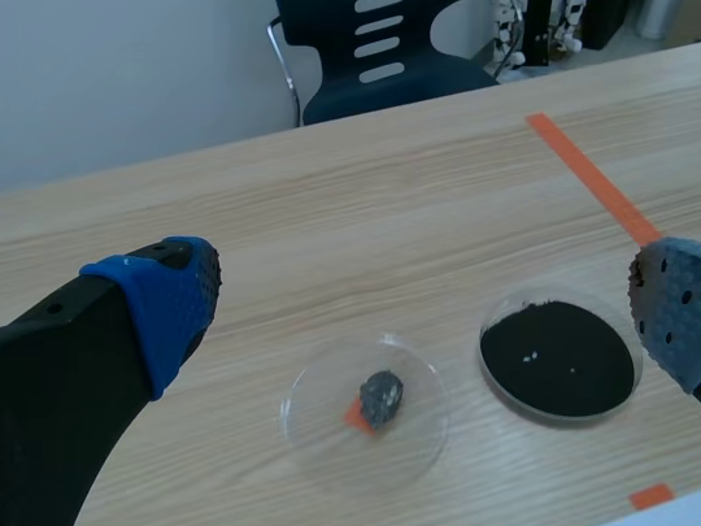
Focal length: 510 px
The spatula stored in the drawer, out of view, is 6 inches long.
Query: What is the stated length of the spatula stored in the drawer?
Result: The spatula is stated to be 6 inches long.
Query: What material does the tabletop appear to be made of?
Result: Light-coloured wood or wood laminate
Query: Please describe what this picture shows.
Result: Two gripper fingers with blue coverings extend over a light wood-grain table that holds a clear round dish with a dark grey lump, a second round dish with black contents, and strips of orange tape, with a dark chair behind it.
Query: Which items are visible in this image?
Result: Gripper fingers, table, chair, two round dishes, dark lump, orange tape
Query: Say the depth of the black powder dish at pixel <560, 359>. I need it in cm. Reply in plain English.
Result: 28.3cm, roughly.
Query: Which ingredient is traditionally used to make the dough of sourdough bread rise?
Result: A fermented sourdough starter
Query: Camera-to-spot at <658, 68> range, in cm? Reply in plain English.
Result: The spot at <658, 68> sits about 49.2cm away.
